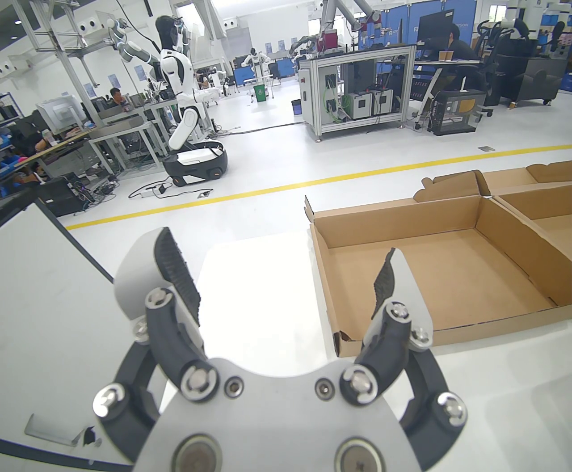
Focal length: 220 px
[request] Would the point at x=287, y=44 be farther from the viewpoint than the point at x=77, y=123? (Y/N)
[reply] Y
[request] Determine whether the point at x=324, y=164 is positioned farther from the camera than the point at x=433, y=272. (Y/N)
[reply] Y
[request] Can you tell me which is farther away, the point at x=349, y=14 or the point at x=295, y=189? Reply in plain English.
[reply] When the point at x=349, y=14 and the point at x=295, y=189 are compared by camera distance, the farther is the point at x=349, y=14.
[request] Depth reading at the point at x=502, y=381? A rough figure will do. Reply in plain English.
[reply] The distance from the camera to the point at x=502, y=381 is 0.2 m.
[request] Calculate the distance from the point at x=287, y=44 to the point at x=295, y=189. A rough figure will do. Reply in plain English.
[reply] The 3D distance between the point at x=287, y=44 and the point at x=295, y=189 comes to 5.3 m.
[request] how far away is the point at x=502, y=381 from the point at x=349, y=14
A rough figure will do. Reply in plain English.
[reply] The vector from the point at x=349, y=14 to the point at x=502, y=381 has a length of 4.0 m.
